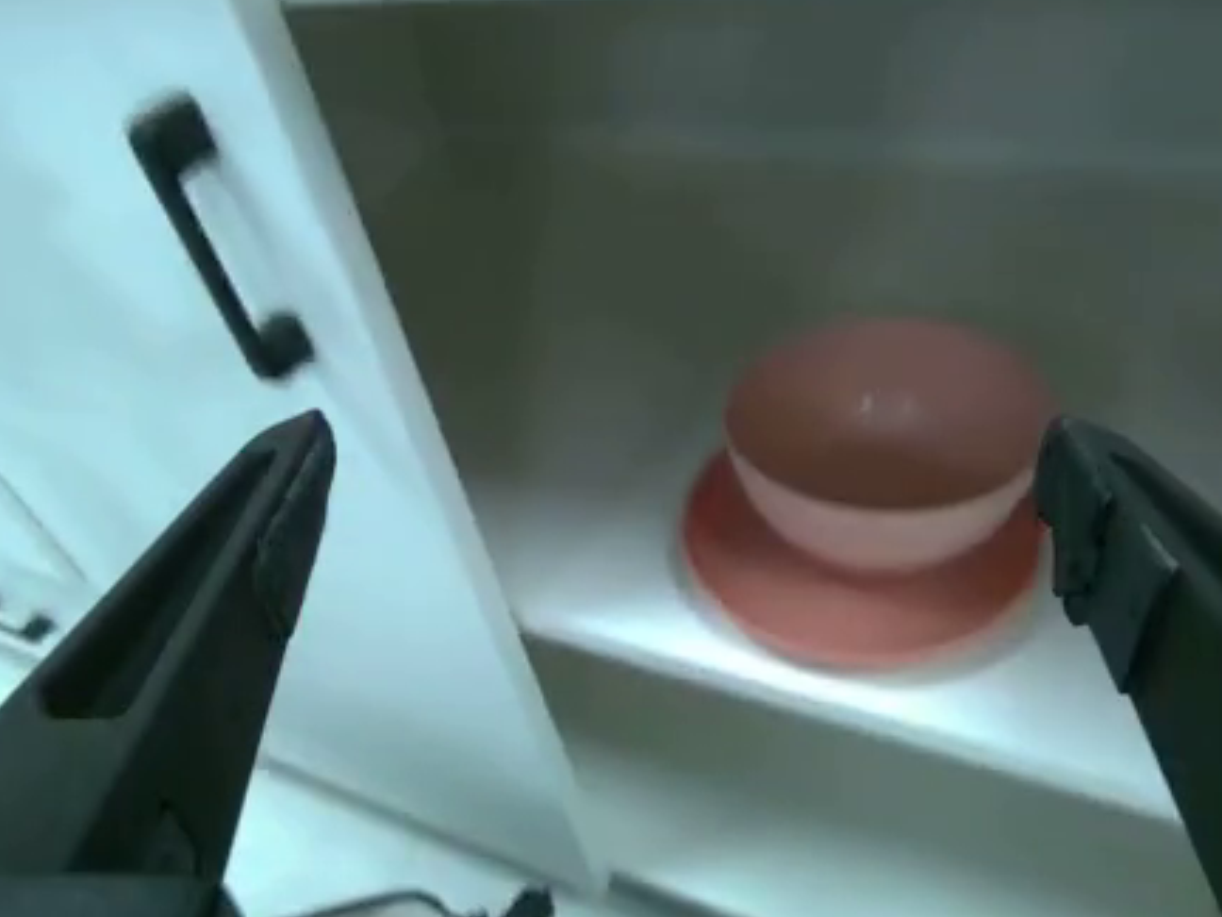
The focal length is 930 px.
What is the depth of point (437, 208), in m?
0.741
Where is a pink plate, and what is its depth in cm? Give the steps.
Position in the image: (847, 621)
Opposite edges: (685, 546), (1018, 598)
Size in the image = sqrt((1018 - 685)**2 + (598 - 546)**2) = 337 px
Physical size ~ 14.4 cm
Depth = focal length * physical size / size in the image = 930 * 14.4 / 337 = 39.7 cm
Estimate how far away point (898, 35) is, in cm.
60.5
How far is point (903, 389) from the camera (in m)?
0.449
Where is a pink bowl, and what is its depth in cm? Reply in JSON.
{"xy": [892, 411], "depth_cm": 45.6}
